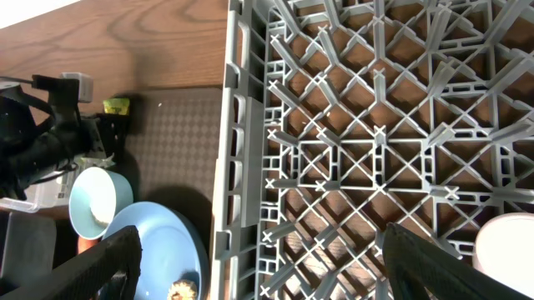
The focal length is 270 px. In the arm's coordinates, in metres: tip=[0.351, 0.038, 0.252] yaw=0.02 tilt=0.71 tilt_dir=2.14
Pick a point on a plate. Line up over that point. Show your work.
Plate: pixel (173, 254)
Going straight down, the gripper lands at: (350, 209)
Error right in the image ~ -0.270 m
Error up in the image ~ -0.078 m
Image right, in the arm's axes = (cos(yaw), sin(yaw)) = (cos(0.02), sin(0.02)) = (1.000, 0.020)
Image up, in the arm's axes = (-sin(yaw), cos(yaw)) = (-0.020, 1.000)
Move = error right * image right + error up * image up = -0.270 * (1.000, 0.020) + (-0.078) * (-0.020, 1.000) = (-0.268, -0.083) m
New position = tip + move = (0.351, 0.038) + (-0.268, -0.083) = (0.083, -0.045) m
Distance to move = sqrt((-0.268)**2 + (-0.083)**2) = 0.281 m
Lined up before moving (within 0.02 m)? 0.281 >= 0.02, so no
